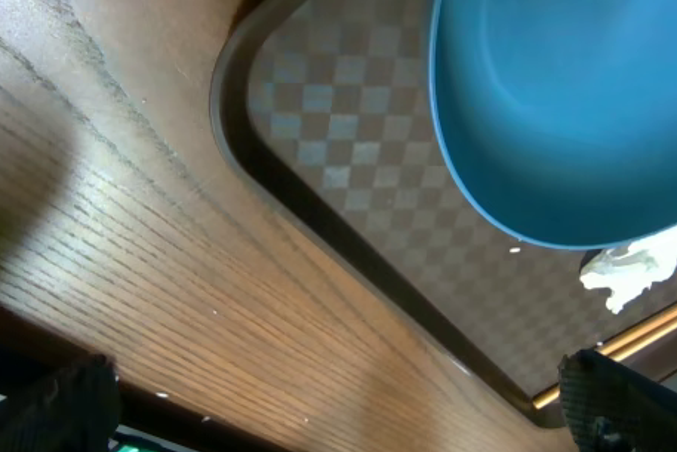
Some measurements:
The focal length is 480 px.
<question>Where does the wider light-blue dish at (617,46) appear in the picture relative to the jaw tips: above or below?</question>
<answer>Above</answer>
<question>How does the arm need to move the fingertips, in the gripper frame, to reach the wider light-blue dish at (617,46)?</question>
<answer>Right: 12.8 centimetres / up: 4.3 centimetres / forward: 15.6 centimetres</answer>
